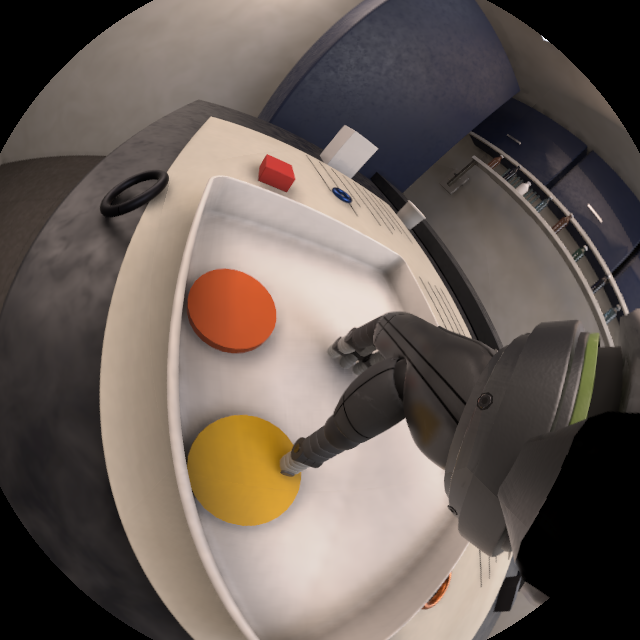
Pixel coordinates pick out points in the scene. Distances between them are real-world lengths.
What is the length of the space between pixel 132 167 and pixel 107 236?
0.167 meters

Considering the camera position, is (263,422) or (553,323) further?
(263,422)

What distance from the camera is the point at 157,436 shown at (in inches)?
3.33

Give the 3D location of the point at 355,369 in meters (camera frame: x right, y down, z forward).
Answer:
(0.031, 0.043, 0.182)

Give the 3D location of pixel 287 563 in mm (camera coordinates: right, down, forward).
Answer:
(-20, 152, 72)

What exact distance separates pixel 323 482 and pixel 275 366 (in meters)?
0.091

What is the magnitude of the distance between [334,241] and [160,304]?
0.705ft

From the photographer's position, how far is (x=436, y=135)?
1.099 metres

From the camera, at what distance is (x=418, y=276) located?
511 millimetres

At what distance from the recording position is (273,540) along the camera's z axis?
80mm

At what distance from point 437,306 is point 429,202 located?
2313mm

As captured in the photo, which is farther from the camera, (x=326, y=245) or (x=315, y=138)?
(x=315, y=138)

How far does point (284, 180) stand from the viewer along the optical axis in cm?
29.8

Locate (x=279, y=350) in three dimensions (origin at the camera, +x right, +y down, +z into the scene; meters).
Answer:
(-0.030, 0.023, 0.160)

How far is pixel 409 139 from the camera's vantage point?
114.2 centimetres

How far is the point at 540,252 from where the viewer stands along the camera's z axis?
1.156 metres

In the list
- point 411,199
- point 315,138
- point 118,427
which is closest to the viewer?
point 118,427

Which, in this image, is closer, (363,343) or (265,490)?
(265,490)

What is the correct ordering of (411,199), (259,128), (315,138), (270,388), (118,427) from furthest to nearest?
(411,199), (315,138), (259,128), (270,388), (118,427)

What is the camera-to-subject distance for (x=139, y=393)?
0.294ft

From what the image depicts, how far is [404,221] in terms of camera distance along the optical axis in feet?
3.177

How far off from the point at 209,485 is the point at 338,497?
92mm

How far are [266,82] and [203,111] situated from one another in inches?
54.38
